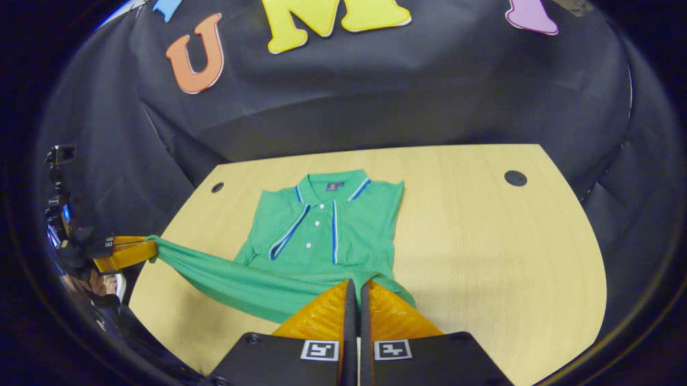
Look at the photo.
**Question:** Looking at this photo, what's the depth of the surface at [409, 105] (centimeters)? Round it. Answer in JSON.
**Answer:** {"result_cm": 46}

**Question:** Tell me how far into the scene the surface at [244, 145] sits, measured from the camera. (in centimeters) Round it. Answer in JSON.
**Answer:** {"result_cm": 69}

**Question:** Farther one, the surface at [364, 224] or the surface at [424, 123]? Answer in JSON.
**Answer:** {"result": "surface at [424, 123]"}

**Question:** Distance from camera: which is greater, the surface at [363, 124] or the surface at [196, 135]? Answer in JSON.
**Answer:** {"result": "surface at [196, 135]"}

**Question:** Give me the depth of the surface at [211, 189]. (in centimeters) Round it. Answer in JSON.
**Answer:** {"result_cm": 67}

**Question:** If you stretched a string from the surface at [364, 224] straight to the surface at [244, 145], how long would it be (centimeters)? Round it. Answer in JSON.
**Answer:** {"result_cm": 54}

